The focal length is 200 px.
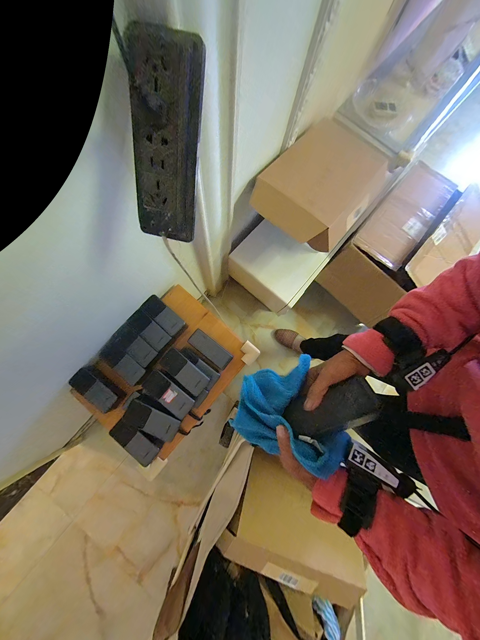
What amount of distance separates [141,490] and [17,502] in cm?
68.5

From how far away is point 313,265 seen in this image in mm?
827

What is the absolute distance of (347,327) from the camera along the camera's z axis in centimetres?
112.3

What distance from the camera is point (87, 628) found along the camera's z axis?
0.843 m

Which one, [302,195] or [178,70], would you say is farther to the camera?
[302,195]

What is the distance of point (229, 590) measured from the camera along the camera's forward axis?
1.908 feet

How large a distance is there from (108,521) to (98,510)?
71mm

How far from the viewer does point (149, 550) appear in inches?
36.62

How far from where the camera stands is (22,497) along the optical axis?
3.318 ft

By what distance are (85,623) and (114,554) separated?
0.241m

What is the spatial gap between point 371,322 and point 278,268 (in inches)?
18.50

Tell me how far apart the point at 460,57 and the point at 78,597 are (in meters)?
2.717

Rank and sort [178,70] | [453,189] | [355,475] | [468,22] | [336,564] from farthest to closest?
[453,189] > [468,22] > [336,564] > [355,475] > [178,70]

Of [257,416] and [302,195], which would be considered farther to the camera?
[302,195]

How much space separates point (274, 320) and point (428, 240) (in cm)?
70.0

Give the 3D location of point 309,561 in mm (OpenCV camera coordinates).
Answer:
(179, 618, 523)

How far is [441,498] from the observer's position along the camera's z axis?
32.7cm

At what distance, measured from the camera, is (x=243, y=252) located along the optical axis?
874 mm

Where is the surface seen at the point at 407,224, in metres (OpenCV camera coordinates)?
(0.687, -0.390, 0.836)

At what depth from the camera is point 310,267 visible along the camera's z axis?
32.74 inches

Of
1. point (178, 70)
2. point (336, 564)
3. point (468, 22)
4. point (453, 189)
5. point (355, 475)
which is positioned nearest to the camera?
point (178, 70)

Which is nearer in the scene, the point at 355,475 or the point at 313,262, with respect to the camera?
the point at 355,475

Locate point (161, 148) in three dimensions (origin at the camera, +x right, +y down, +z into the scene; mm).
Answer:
(-85, -185, 221)
